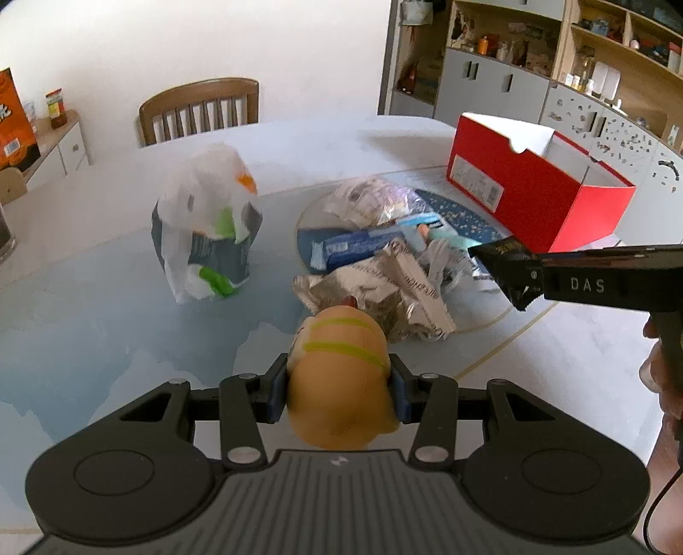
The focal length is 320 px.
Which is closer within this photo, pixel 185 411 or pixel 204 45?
pixel 185 411

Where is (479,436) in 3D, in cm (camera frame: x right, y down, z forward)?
(9.5, 10.1, 18.2)

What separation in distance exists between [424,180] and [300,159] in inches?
7.44

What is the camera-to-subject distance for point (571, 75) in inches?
52.97

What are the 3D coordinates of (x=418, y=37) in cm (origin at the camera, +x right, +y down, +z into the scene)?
(77.4, -239.0, 232.2)

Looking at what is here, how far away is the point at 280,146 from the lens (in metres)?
0.493

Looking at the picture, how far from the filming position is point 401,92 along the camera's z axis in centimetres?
269.7

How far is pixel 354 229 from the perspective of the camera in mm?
315

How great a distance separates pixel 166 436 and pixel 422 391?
81 millimetres

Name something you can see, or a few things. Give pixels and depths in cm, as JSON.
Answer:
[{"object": "blue pack", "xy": [354, 248], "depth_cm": 27.4}, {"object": "white plastic bag", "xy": [209, 226], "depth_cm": 19.5}, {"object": "yellow squishy toy", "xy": [342, 384], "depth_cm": 11.0}, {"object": "crumpled silver snack bag", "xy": [384, 295], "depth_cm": 19.9}]

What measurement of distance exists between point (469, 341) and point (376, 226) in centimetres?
13.6

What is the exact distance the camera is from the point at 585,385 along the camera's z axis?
21.0 cm

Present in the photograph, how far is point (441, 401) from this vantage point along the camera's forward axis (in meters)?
0.083

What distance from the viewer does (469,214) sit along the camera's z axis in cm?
38.6

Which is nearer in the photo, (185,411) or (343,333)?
(185,411)

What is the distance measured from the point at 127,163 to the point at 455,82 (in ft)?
8.472

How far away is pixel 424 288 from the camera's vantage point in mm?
225

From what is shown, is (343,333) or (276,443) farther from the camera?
(276,443)
